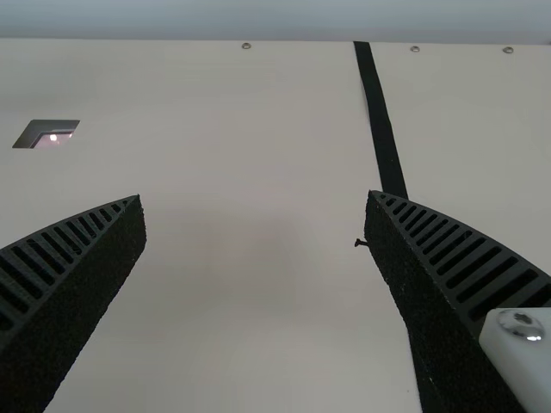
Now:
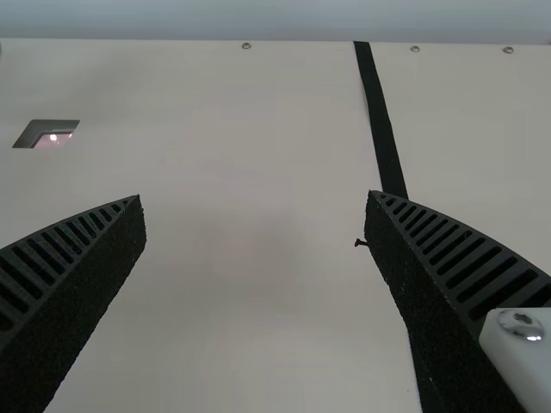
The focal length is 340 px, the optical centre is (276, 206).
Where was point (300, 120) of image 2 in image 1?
[300, 121]
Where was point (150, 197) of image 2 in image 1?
[151, 196]
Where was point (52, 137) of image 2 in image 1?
[52, 137]
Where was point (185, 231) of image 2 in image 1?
[185, 231]
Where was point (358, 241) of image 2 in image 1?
[358, 241]
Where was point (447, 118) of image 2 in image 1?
[447, 118]
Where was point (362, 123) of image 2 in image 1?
[362, 123]
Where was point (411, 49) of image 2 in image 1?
[411, 49]
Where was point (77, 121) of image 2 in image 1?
[77, 121]
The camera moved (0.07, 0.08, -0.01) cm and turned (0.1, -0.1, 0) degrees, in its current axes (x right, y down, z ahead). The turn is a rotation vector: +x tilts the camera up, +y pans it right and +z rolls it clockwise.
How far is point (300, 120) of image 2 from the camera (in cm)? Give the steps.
Same point in image 1: (300, 121)
Lens distortion: small
With the camera's turn undone = (300, 121) rotated by (-0.1, 0.1, 0) degrees = (301, 122)
Parallax in y = 122 - 120 = 2 px, too small to triangulate
Depth: about 40.8 cm
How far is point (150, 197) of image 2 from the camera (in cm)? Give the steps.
Same point in image 1: (151, 196)
Lens distortion: small
With the camera's turn undone = (151, 196) rotated by (-0.1, 0.1, 0) degrees = (152, 197)
Parallax in x = 152 - 150 = 2 px, too small to triangulate
Depth: about 33.6 cm
